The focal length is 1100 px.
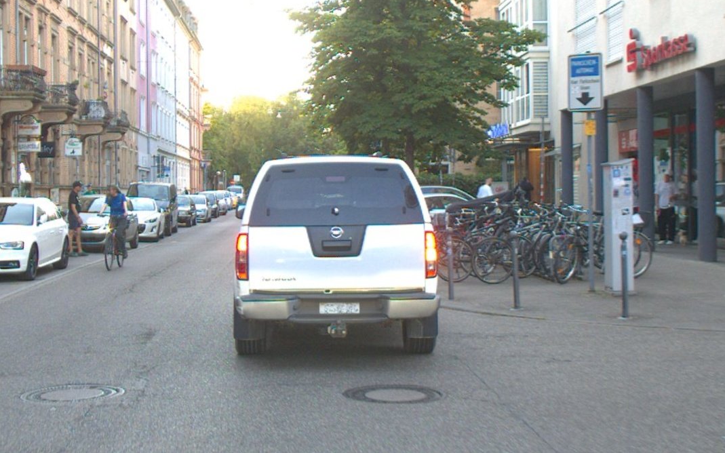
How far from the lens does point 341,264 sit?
29.8ft

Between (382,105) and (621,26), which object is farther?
(382,105)

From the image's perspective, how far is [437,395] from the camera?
27.6 ft

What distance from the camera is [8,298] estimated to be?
16503mm

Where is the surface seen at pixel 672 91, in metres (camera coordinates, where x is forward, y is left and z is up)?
(23.71, -6.59, 2.76)

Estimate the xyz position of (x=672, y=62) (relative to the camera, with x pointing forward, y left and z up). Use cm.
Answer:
(2047, -570, 289)

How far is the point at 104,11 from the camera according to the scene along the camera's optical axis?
5480 cm

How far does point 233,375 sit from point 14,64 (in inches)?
1176

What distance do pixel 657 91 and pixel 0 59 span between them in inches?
828

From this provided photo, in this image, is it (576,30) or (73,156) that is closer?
(576,30)

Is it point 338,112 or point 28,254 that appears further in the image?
point 338,112

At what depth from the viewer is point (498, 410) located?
303 inches

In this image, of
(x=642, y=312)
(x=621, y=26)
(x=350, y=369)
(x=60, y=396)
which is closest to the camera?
(x=60, y=396)

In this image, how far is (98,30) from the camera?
173 ft

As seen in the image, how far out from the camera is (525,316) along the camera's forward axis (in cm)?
1349

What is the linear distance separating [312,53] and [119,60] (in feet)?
82.5

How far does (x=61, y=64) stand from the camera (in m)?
43.9

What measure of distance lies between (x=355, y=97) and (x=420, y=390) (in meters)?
26.6

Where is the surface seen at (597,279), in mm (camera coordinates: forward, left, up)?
(17314, -3636, -780)

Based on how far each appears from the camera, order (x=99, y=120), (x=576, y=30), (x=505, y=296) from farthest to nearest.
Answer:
(x=99, y=120)
(x=576, y=30)
(x=505, y=296)

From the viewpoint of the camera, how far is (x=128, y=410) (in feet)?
25.2

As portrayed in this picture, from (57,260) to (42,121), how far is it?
20.2 meters

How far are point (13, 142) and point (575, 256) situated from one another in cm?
2448
